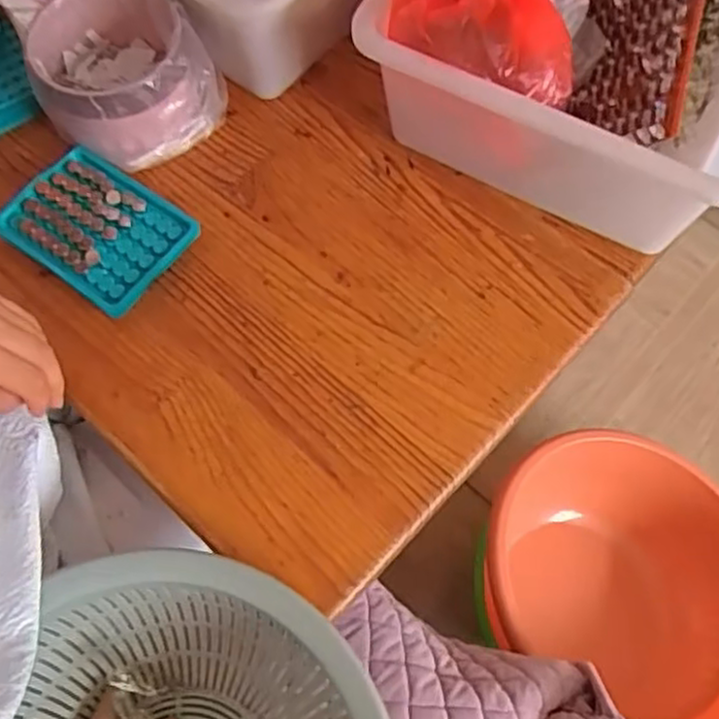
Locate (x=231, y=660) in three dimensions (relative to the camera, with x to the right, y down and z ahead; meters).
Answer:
(-0.089, 0.208, 0.498)

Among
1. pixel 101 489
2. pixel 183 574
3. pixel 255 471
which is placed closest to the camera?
pixel 183 574

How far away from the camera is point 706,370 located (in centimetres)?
111.9

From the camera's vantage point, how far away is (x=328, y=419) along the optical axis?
1.648 ft

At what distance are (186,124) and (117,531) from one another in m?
0.31

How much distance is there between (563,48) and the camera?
1.633 feet

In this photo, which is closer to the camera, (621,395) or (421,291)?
(421,291)

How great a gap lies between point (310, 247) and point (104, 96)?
18.0cm

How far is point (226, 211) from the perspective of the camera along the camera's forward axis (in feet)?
1.86

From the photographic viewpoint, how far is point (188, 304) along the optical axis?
0.54 m

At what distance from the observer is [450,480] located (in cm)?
48.8

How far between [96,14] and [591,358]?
837 mm

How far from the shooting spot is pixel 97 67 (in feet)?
1.91

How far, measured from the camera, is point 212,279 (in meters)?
0.55

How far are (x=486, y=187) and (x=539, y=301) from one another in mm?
107

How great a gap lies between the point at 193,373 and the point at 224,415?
40 mm

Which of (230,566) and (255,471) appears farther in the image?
(255,471)

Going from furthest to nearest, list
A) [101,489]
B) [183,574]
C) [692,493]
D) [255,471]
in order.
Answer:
[692,493] → [101,489] → [255,471] → [183,574]

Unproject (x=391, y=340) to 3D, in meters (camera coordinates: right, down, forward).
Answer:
(0.023, -0.014, 0.527)

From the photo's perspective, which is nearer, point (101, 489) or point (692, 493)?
point (101, 489)

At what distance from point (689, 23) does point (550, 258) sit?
18.0cm

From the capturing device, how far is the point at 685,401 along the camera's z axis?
1.11 meters

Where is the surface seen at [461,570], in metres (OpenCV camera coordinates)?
(0.135, 0.279, 0.960)
